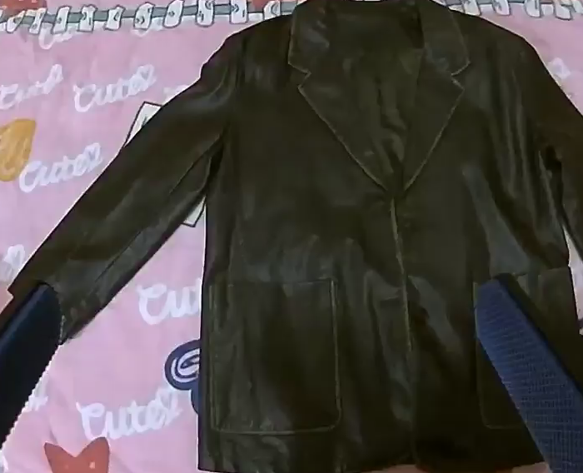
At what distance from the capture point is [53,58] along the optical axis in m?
0.866

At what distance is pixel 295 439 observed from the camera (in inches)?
25.68

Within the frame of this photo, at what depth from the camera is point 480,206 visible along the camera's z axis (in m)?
0.727

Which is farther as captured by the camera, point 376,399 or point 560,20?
point 560,20

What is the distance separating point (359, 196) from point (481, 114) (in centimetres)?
24.5

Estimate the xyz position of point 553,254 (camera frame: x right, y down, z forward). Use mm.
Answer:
(393, 41, 704)

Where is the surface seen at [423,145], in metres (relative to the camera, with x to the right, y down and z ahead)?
(0.204, -0.136, 0.761)

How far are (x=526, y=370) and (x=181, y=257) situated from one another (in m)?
0.685

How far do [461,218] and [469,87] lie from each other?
0.743 feet

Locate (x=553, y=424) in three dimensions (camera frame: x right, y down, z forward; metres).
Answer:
(0.048, 0.037, 0.083)

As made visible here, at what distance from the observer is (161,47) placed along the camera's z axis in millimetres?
864

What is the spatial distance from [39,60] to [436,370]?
0.880 m

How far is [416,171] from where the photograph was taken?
2.463 feet

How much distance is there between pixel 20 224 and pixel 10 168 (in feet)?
0.366

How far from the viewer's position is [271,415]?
66.1 centimetres

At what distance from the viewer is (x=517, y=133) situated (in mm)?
745

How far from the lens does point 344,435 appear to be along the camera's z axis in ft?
2.130

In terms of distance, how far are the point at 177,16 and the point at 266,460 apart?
0.774m

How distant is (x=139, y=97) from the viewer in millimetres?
835
